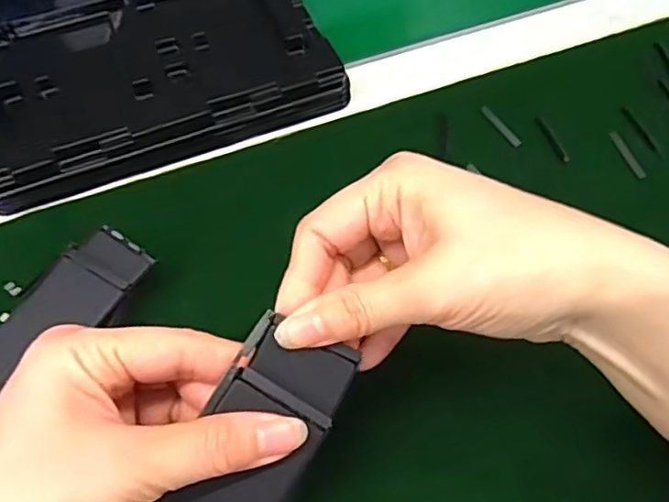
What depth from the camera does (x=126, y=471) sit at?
184 mm

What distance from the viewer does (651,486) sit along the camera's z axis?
244 millimetres

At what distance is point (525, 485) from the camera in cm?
26.0

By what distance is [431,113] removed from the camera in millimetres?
380

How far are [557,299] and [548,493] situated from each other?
11.1cm

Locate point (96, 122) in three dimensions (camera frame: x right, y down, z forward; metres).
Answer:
(-0.137, -0.074, 0.353)

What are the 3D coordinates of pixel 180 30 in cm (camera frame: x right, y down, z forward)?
(-9.9, -14.2, 39.5)

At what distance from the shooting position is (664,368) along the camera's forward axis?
0.205m

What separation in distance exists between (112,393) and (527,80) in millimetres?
317

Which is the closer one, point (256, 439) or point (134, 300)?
point (256, 439)

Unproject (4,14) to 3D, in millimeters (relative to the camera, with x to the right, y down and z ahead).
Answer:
(-223, -160, 414)

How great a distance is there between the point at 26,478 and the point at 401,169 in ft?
0.493

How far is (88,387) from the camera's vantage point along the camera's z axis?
19.8 cm

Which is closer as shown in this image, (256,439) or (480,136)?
(256,439)

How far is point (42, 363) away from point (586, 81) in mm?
354

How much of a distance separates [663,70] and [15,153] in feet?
1.309

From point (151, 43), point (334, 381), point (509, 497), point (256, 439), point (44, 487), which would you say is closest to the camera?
point (44, 487)

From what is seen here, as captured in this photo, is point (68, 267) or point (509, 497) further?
point (68, 267)

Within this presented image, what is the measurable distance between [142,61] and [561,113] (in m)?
0.261

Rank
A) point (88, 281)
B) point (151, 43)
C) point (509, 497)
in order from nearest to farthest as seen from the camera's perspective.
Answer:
point (509, 497)
point (88, 281)
point (151, 43)

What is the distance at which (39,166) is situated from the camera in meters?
0.337

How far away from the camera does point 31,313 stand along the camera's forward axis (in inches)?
11.50

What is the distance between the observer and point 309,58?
380 mm
